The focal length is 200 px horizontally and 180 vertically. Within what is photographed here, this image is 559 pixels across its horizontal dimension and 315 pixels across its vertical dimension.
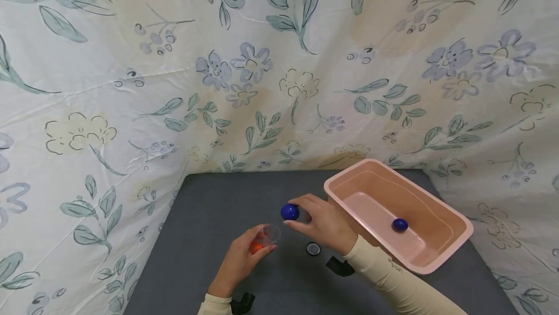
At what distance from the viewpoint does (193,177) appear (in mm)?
893

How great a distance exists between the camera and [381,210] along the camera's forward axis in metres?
0.70

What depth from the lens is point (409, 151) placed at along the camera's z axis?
75.6 centimetres

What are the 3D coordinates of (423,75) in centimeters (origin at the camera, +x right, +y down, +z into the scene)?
(37.7, -23.5, 53.1)

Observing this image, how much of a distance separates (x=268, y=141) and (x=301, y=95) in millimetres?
223

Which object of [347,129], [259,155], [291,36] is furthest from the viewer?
[259,155]

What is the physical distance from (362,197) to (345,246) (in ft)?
1.44

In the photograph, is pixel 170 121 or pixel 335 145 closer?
pixel 170 121

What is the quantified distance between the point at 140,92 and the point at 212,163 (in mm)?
422

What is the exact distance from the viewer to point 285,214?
1.447ft

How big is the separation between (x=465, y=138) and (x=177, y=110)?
33.93 inches

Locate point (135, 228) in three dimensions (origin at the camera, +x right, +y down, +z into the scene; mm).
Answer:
(-425, 234, 610)

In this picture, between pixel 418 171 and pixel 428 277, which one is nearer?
pixel 428 277

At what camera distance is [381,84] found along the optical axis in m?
0.55

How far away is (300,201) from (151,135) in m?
0.46

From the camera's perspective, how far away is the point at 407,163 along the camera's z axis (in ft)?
2.66

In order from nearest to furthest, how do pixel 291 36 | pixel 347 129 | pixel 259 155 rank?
1. pixel 291 36
2. pixel 347 129
3. pixel 259 155

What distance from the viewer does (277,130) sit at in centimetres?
66.8

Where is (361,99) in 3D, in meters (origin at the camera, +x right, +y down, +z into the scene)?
(0.241, -0.186, 0.590)

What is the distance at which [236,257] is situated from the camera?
1.461 feet

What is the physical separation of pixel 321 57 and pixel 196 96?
358mm

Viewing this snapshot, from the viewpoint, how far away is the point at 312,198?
43.5 centimetres
